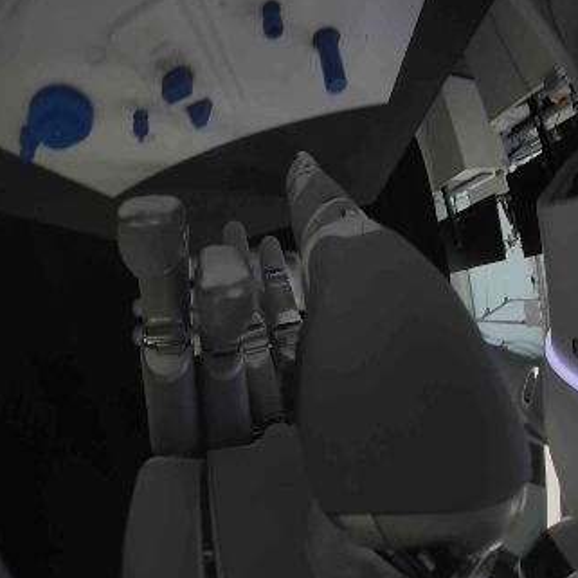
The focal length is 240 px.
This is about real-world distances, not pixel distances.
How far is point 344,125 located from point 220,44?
0.192 m

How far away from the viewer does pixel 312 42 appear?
6.01 inches

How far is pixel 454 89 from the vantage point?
1015mm

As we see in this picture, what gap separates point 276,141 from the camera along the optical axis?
292 millimetres

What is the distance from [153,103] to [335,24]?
16.3cm

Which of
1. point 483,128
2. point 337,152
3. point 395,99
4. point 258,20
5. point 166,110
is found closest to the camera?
point 258,20

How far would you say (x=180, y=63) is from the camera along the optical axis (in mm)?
147

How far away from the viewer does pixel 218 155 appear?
29.1 centimetres

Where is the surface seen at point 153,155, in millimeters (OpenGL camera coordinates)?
(-162, 121, -247)

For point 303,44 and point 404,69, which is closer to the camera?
point 303,44

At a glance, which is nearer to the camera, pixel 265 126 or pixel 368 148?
pixel 265 126

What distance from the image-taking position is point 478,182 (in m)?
1.275

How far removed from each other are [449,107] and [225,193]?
1.360 meters

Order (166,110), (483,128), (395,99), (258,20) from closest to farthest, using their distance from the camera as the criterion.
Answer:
1. (258,20)
2. (166,110)
3. (395,99)
4. (483,128)

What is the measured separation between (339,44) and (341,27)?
0.016 metres

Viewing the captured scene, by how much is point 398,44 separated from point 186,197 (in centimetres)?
34.3

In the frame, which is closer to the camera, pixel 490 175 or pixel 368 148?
pixel 368 148

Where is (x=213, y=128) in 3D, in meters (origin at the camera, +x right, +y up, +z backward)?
(-0.085, 0.136, -0.235)

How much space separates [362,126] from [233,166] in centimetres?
18.8

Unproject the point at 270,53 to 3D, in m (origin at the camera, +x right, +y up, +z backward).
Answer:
(-0.020, 0.149, -0.159)

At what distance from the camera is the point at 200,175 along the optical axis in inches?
12.86

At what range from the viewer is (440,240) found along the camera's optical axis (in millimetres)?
1259

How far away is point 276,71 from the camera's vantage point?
17.9 cm
